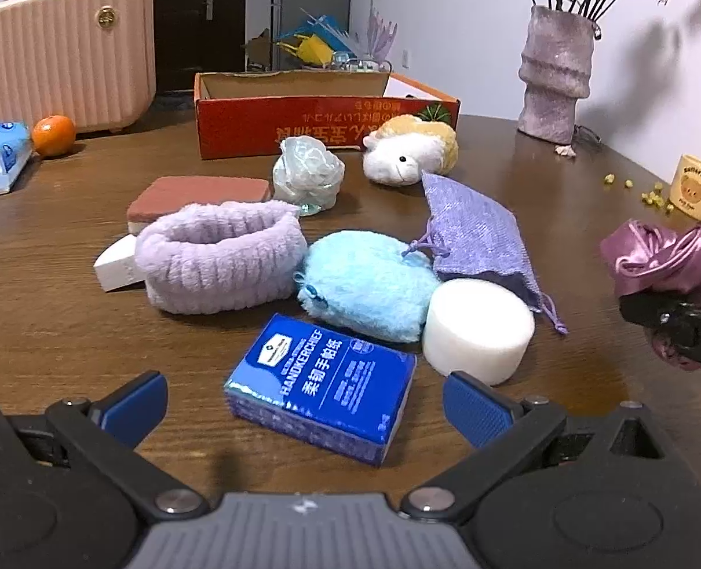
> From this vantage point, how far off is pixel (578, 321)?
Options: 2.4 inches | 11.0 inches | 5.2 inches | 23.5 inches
11.0 inches
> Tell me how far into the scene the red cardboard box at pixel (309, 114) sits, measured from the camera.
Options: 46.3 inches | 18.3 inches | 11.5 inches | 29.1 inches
18.3 inches
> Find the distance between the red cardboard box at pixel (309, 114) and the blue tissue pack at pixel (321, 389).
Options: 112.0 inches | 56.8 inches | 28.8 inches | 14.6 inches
14.6 inches
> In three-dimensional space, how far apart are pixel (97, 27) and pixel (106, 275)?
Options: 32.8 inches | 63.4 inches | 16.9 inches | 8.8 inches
16.9 inches
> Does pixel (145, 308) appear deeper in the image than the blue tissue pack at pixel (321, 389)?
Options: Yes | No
Yes
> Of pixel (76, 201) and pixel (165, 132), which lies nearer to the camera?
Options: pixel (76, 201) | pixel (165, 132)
pixel (76, 201)
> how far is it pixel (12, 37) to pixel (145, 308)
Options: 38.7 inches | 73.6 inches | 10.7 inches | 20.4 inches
20.4 inches
